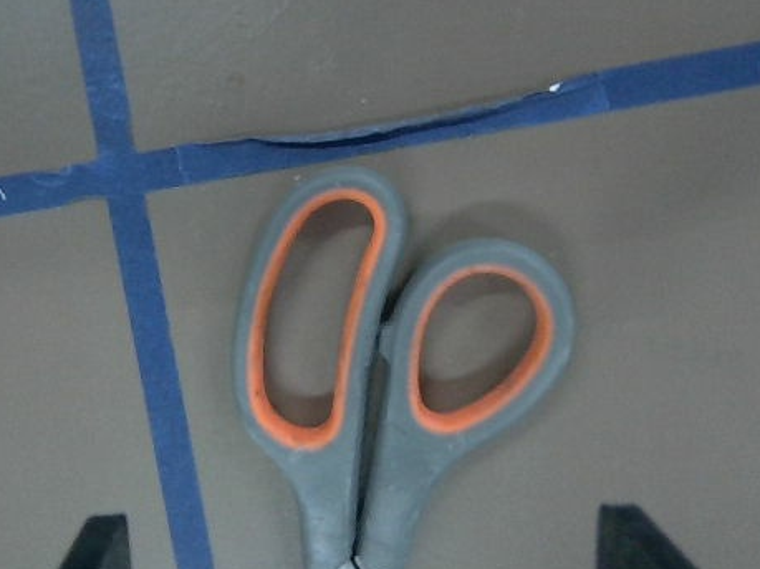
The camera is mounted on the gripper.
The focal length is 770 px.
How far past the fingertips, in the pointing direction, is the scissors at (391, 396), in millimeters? 30
